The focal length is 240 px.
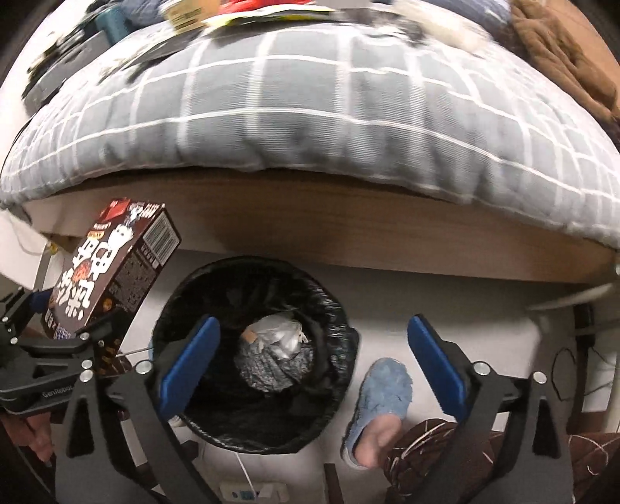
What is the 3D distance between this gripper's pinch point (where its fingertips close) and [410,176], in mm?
103

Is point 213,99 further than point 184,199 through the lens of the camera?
No

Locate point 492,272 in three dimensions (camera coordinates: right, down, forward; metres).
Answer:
(0.282, 0.031, 0.305)

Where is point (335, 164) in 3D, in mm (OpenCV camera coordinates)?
(12, -53, 138)

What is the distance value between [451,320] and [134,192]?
692 mm

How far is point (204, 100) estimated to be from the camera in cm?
11.2

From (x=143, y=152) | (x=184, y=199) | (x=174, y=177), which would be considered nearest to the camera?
(x=143, y=152)

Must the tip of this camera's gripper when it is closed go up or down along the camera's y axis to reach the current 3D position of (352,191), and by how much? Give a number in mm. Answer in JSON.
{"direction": "up", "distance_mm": 85}

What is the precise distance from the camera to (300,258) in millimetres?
328

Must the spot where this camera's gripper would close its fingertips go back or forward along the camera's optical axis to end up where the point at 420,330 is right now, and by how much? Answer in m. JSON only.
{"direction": "back", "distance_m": 0.031}

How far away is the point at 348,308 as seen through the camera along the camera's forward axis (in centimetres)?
55.5

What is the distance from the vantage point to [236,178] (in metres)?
0.182

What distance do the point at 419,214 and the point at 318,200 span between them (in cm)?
9.1

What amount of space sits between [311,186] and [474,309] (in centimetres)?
61.0

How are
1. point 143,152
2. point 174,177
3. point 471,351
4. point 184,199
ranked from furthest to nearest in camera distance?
point 471,351
point 184,199
point 174,177
point 143,152

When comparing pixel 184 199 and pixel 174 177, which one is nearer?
pixel 174 177

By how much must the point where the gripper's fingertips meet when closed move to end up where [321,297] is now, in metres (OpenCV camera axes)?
(0.007, 0.023, 0.183)

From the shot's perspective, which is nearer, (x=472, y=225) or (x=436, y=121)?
(x=436, y=121)

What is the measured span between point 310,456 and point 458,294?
570mm

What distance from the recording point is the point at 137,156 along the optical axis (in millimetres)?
134

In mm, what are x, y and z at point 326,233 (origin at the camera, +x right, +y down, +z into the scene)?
(11, -21, 253)

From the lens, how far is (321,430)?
239 mm

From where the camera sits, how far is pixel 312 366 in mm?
406

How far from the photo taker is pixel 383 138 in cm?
12.2

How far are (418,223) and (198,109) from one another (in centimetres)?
20.5

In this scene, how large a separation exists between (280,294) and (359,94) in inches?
12.79

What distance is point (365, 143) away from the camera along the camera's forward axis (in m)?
0.125
